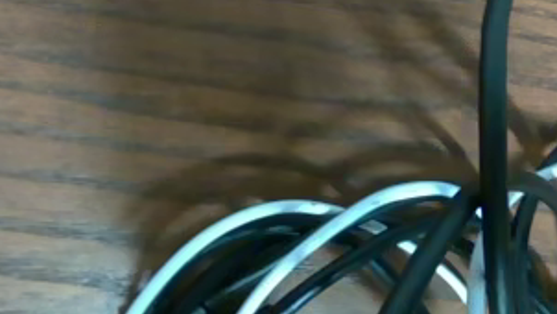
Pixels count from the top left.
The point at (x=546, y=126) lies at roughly 15.6 cm from the camera.
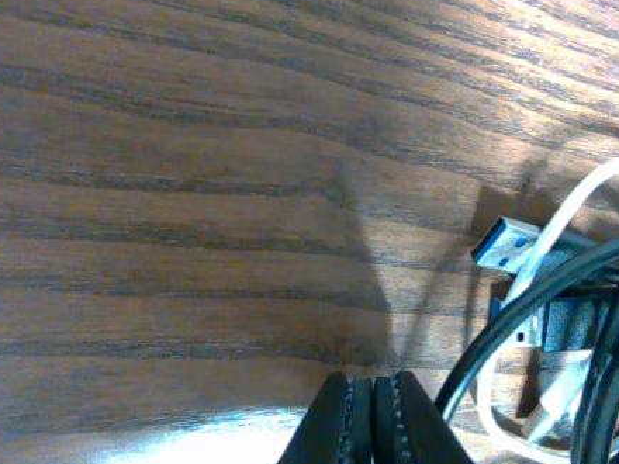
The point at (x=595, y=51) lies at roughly 10.0 cm from the camera.
